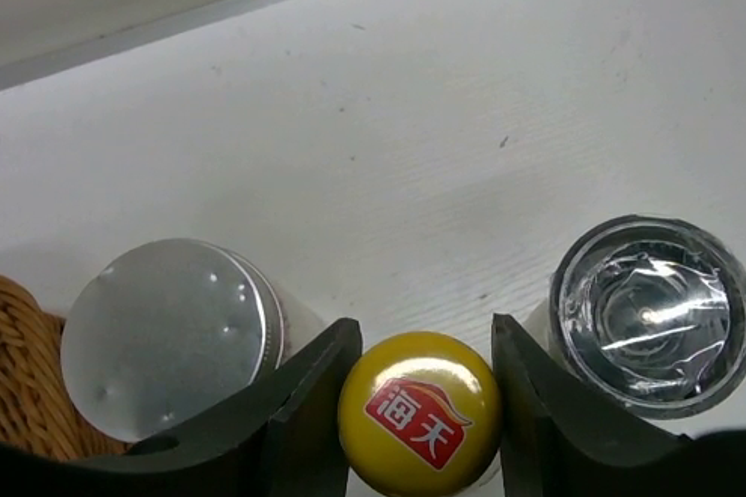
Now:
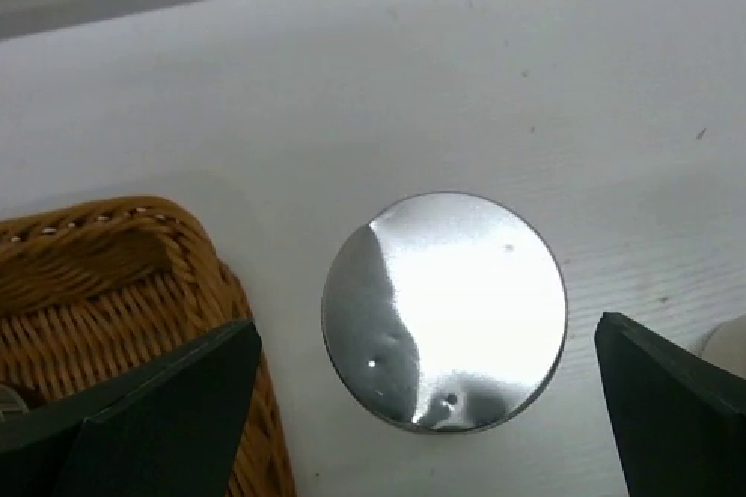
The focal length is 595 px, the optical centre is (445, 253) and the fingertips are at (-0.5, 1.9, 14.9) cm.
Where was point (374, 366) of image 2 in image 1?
[101, 398]
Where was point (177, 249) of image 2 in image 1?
[5, 319]
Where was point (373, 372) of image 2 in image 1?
[100, 403]
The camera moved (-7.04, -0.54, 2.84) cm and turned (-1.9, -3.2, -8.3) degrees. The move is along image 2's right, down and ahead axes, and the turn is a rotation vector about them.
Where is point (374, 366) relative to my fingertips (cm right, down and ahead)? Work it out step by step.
Same point in image 1: (101, 398)
Lens distortion: small
Corrected for the turn = (101, 398) rotated by (1.9, 3.2, 8.3) degrees = (131, 326)
Parallax in x = 131 − 374 = -243 px
Pixels from centre = 131 − 445 = -314 px
Depth = (focal length × move right − pixels from centre × move ahead) / parallax = (595 × (-7.04) − (-314) × 2.84) / (-243) = (-4188.8 − (-891.76)) / (-243) = -3297.04 / (-243) = 13.6 cm
Right of the camera = (x − centre x) × depth / focal length = (374 − 445) × 13.6 / 595 = -1.6 cm
Down from the camera = (y − centre y) × depth / focal length = (366 − 253) × 13.6 / 595 = 2.6 cm
From the fingertips = (right, down, depth) − fingertips = (-1.6, 2.6, 13.6) − (-0.5, 1.9, 14.9) = (-1.1, 0.7, -1.3) cm
Between the fingers? yes
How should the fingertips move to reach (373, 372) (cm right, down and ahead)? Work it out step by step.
Same point in image 1: (100, 403)
Lens distortion: small
Corrected for the turn = (100, 403) rotated by (1.9, 3.2, 8.3) degrees = (129, 331)
Parallax in x = 129 − 373 = -244 px
Pixels from centre = 129 − 445 = -316 px
Depth = (focal length × move right − pixels from centre × move ahead) / parallax = (595 × (-7.04) − (-316) × 2.84) / (-244) = (-4188.8 − (-897.44)) / (-244) = -3291.36 / (-244) = 13.5 cm
Right of the camera = (x − centre x) × depth / focal length = (373 − 445) × 13.5 / 595 = -1.6 cm
Down from the camera = (y − centre y) × depth / focal length = (372 − 253) × 13.5 / 595 = 2.7 cm
From the fingertips = (right, down, depth) − fingertips = (-1.6, 2.7, 13.5) − (-0.5, 1.9, 14.9) = (-1.1, 0.8, -1.4) cm
Between the fingers? yes
